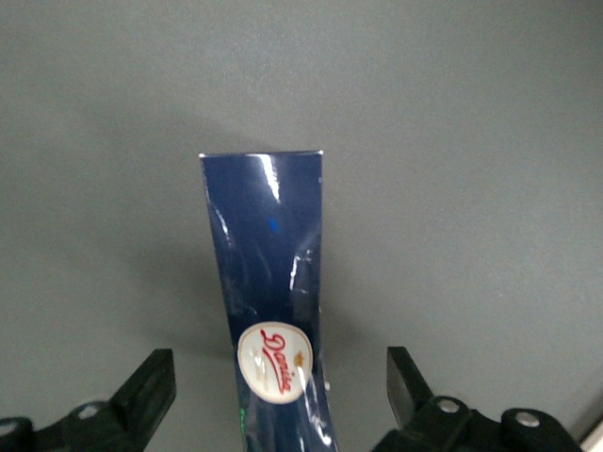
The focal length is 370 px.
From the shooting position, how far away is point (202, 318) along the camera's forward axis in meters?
0.223

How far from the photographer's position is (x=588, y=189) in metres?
0.194

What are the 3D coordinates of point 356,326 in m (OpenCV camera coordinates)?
(0.031, 0.056, 0.216)

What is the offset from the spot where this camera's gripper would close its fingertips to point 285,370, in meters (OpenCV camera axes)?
(0.003, 0.012, 0.005)

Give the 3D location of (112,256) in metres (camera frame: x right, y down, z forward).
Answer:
(-0.116, 0.016, 0.221)

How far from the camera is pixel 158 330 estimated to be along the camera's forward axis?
0.227 meters

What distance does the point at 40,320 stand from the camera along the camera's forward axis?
0.762 ft

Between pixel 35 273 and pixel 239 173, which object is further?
pixel 35 273

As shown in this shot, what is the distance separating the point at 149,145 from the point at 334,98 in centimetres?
10.7

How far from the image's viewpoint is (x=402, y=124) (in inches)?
7.69

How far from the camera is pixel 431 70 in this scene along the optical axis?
190mm

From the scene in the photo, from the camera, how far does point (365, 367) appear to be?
0.220 m

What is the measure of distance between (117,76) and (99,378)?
0.613ft

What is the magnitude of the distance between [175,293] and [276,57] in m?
0.147

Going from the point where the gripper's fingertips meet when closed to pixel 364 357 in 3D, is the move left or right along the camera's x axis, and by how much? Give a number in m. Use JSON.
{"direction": "right", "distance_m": 0.048}

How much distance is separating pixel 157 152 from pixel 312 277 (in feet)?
0.373

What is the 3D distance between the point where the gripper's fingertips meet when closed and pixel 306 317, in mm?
20

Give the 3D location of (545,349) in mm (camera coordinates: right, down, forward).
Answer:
(139, 69, 209)

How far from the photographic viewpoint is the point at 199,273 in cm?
21.8

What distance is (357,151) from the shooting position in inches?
7.84

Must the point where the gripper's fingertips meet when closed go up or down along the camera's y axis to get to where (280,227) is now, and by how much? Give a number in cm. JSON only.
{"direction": "up", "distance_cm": 5.4}

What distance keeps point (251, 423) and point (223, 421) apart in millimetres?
68

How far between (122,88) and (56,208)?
0.084 meters
